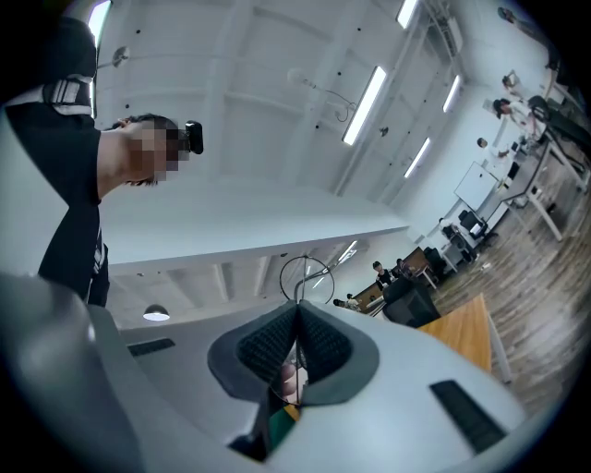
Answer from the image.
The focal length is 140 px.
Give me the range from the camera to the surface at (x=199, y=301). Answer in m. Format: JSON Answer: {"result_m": 3.968}
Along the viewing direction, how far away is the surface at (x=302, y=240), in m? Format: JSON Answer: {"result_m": 1.753}
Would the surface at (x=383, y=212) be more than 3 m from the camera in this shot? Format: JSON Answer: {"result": true}
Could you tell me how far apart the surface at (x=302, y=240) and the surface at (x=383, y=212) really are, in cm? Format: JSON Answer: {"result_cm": 316.3}
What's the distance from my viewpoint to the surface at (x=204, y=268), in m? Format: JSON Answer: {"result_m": 3.115}
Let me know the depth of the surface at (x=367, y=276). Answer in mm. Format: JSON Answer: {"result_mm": 5257}
